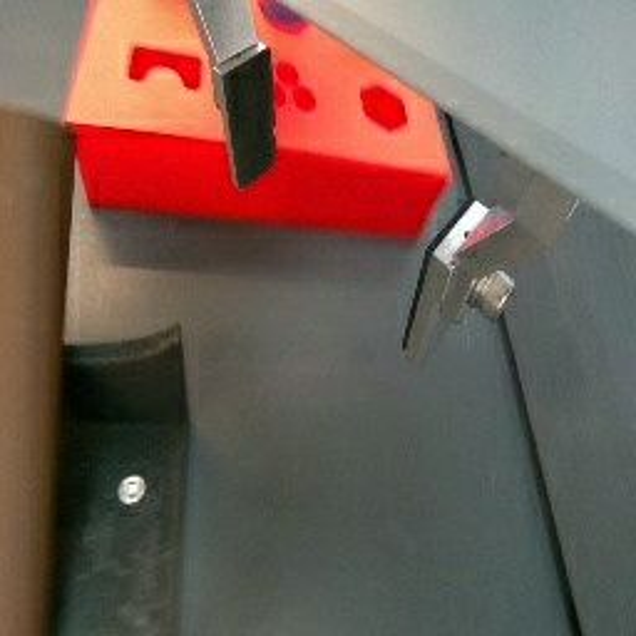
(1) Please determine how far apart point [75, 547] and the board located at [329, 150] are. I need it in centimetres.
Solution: approx 20.1 cm
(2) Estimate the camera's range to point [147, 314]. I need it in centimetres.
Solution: Somewhere near 22.3 cm.
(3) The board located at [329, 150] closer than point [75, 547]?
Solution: No
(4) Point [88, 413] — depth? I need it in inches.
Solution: That's 7.0 in.
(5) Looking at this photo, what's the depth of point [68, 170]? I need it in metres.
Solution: It's 0.129 m away.
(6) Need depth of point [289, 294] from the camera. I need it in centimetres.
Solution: It's roughly 24.9 cm from the lens.
